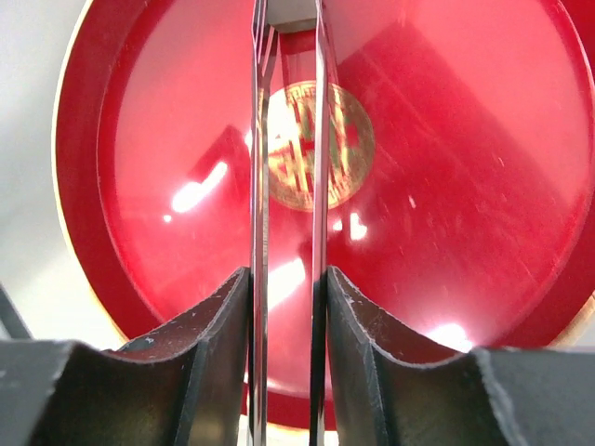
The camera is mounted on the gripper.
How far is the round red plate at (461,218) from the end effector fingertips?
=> 9.8cm.
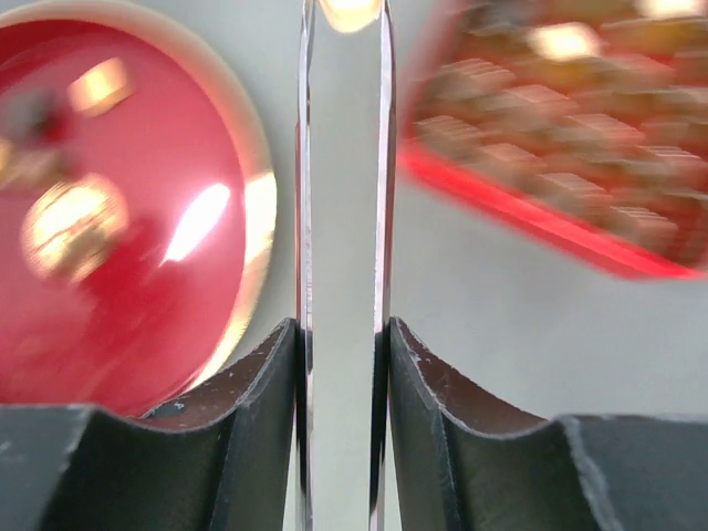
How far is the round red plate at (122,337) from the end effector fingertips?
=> 22.4cm.
